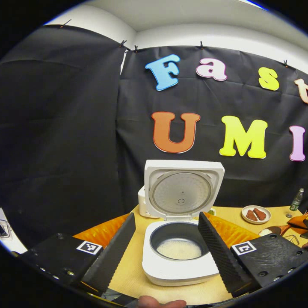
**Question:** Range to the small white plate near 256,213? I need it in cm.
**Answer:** 51.3

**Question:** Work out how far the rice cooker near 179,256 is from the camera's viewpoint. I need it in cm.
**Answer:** 30.2

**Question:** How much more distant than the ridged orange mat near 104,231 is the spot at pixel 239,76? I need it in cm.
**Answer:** 54.2

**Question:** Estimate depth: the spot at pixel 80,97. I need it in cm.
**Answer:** 61.8

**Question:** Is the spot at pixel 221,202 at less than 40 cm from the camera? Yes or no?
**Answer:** no

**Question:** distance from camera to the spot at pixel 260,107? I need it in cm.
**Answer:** 62.8

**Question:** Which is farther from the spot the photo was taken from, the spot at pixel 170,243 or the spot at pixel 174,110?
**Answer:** spot at pixel 174,110

